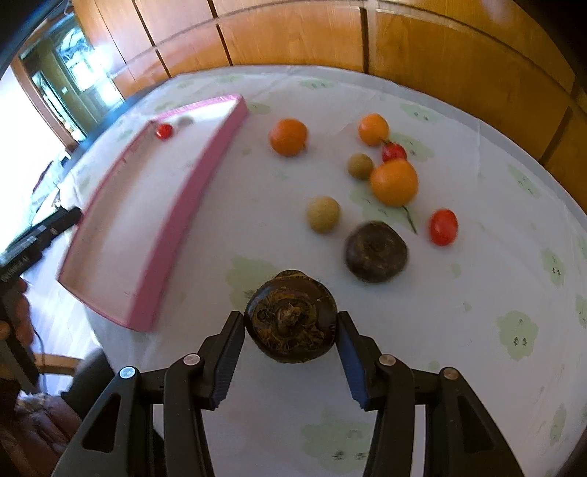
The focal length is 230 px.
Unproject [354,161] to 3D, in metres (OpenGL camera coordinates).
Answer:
(0.057, 0.083, -0.179)

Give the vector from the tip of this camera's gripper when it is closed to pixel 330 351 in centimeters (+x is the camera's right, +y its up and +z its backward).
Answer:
(2.5, -2.5, -0.6)

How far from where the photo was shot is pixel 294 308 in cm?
10.0

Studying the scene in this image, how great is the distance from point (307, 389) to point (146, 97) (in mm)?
847

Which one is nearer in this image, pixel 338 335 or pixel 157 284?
pixel 338 335

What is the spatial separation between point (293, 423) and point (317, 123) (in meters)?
0.290

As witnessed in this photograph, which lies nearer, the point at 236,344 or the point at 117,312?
the point at 236,344

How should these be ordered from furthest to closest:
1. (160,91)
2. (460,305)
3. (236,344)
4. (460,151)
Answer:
(160,91), (460,151), (460,305), (236,344)

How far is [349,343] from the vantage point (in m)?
0.088

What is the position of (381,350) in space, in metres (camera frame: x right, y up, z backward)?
(0.061, -0.062, -0.130)

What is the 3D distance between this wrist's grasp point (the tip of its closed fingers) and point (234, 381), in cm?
6.2

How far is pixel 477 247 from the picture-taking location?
146 millimetres

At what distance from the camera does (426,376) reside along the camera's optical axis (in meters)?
0.067

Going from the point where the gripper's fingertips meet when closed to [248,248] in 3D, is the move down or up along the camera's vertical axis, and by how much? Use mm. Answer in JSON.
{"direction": "up", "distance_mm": 43}

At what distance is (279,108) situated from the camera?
25.8 cm

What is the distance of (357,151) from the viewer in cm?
20.5

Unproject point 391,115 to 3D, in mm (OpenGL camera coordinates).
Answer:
(132, 182, -227)

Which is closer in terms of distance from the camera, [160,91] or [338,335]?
[338,335]

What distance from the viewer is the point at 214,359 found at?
75mm

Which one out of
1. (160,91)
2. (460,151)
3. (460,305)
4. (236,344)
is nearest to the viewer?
(236,344)

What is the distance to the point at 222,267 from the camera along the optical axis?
17.0 centimetres

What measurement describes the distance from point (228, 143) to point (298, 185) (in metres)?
0.107

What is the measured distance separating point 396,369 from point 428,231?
134 millimetres

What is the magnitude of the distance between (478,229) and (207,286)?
0.793 ft

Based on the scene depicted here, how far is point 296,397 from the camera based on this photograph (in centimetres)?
12.4

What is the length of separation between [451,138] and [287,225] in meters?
0.240

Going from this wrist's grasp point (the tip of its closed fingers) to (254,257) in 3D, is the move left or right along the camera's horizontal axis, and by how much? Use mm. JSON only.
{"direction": "left", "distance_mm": 27}
